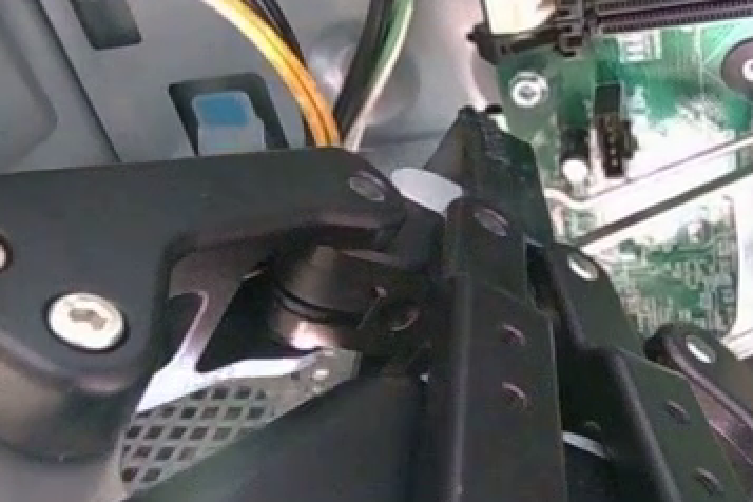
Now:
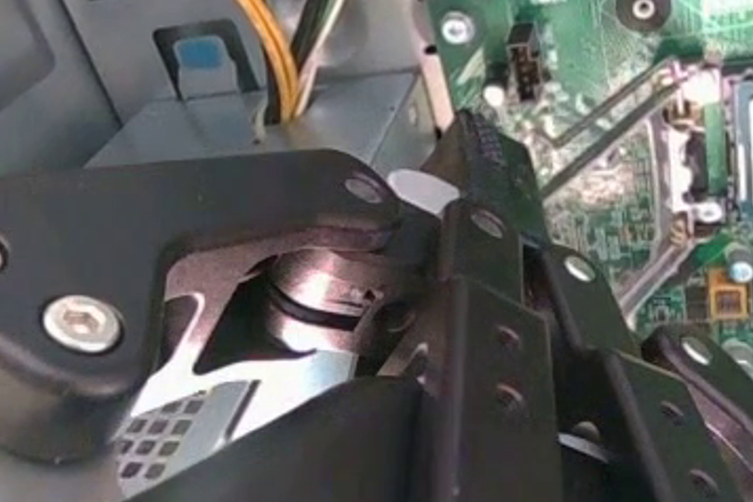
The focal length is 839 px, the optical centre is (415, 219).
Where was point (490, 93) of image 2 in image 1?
[570, 168]
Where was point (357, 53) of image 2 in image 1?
[405, 111]
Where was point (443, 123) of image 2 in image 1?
hidden
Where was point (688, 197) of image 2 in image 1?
out of view
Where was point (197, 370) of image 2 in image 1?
on the gripper
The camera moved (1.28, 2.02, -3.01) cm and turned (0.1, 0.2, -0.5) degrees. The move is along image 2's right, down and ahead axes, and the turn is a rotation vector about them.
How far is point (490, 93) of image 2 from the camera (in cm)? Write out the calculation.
In image 1: (570, 168)
Lens distortion: small
Without the rotation = (570, 168) rotated by (-0.1, -0.2, 0.5) degrees = (567, 171)
Shift in y = 171 − 93 = 78 px
Pixels from centre = 171 − 219 = -48 px
Depth = (focal length × move down − pixels from centre × move ahead) / shift = (839 × 2.02 − (-48) × (-3.01)) / 78 = (1694.78 − 144.48) / 78 = 1550.3 / 78 = 19.9 cm
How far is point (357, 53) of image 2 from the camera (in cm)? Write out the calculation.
In image 1: (405, 111)
Lens distortion: small
Without the rotation = (405, 111) rotated by (-0.1, -0.2, 0.5) degrees = (403, 112)
Shift in y = 112 − 53 = 59 px
Pixels from centre = 112 − 219 = -107 px
Depth = (focal length × move down − pixels from centre × move ahead) / shift = (839 × 2.02 − (-107) × (-3.01)) / 59 = (1694.78 − 322.07) / 59 = 1372.71 / 59 = 23.3 cm
